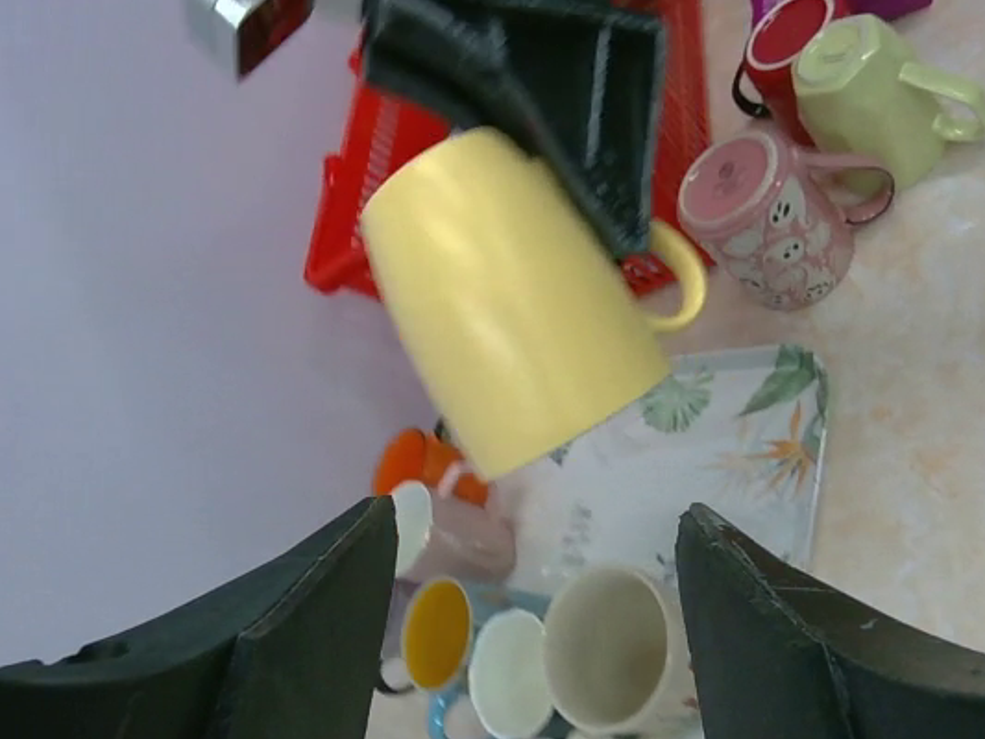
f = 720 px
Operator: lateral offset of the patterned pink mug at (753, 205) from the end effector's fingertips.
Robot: 5.7 inches to the right
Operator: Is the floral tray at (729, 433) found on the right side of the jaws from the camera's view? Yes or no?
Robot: yes
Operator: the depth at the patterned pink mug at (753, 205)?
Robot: 18.6 inches
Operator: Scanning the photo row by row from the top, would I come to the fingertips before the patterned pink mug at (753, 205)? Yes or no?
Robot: no
